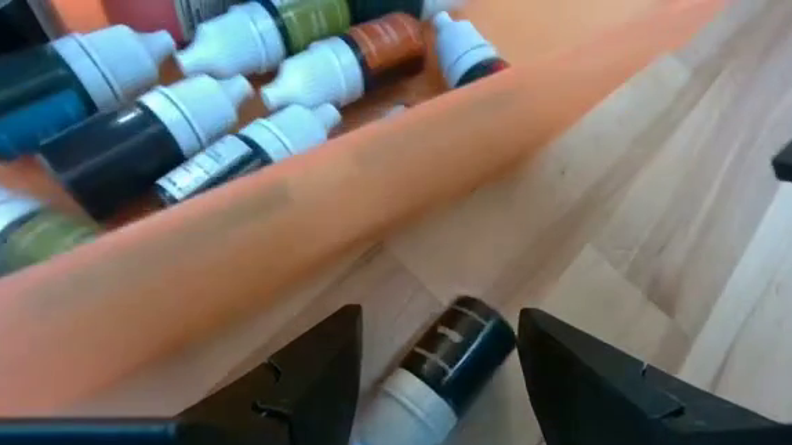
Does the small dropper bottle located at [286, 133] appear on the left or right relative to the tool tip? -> Left
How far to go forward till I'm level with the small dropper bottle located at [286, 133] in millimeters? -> About 10 mm
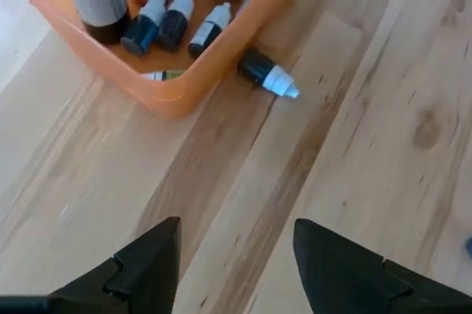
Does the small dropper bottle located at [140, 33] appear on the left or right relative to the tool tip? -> Left
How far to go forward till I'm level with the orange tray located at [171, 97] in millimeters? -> About 98 mm
